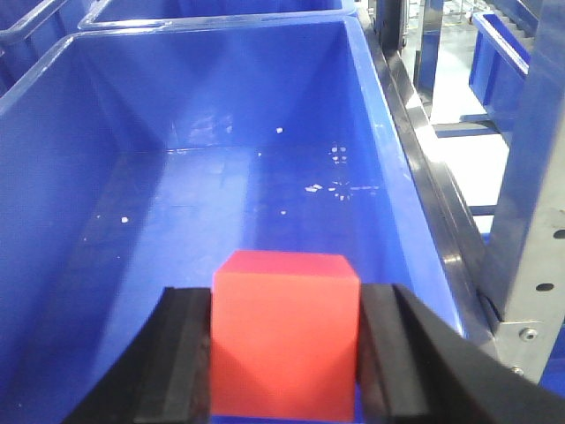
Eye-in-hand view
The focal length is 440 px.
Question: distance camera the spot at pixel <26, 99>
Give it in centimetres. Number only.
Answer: 42

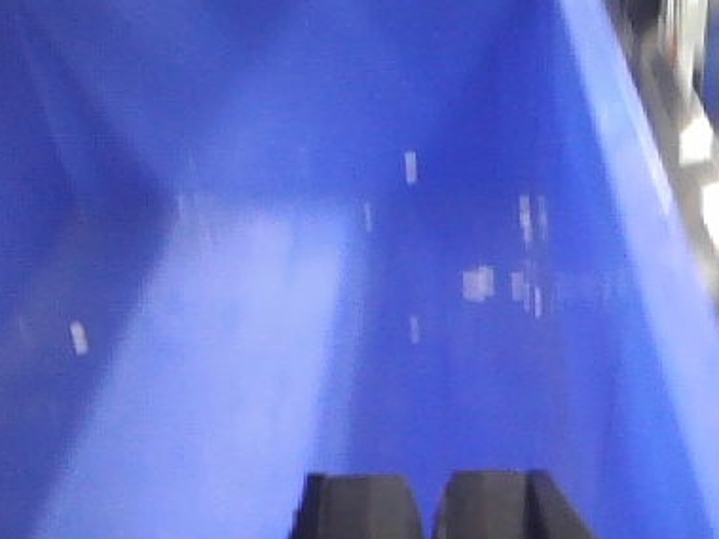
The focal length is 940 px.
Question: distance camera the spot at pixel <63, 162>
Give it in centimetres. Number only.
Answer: 62

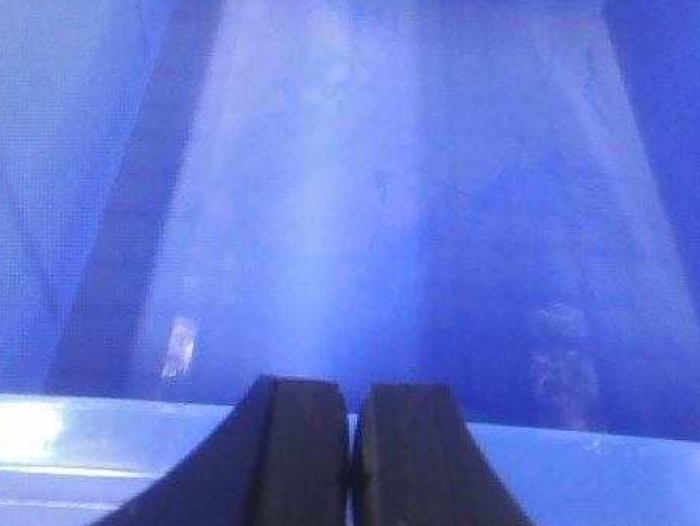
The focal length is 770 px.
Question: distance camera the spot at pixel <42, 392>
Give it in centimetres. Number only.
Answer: 33

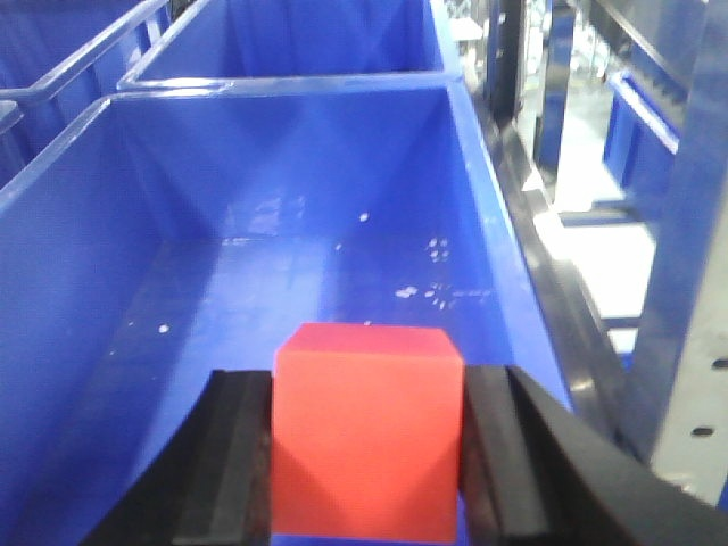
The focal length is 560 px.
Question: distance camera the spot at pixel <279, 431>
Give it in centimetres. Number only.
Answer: 10

